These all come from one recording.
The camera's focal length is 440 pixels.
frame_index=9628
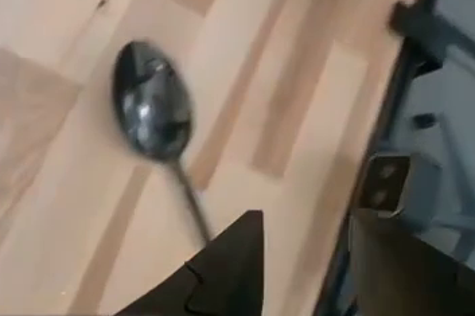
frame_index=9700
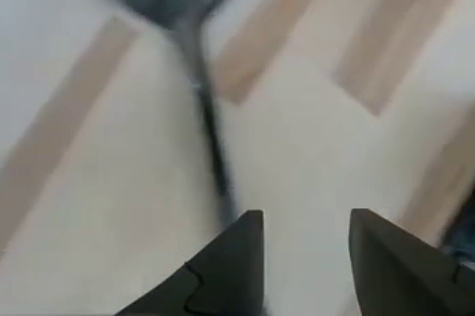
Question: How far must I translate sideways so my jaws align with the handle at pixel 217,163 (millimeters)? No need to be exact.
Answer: 27 to the left

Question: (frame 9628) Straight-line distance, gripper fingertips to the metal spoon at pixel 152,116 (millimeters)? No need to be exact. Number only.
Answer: 155

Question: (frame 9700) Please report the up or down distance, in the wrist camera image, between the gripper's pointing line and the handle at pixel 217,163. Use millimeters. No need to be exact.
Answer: 8 up

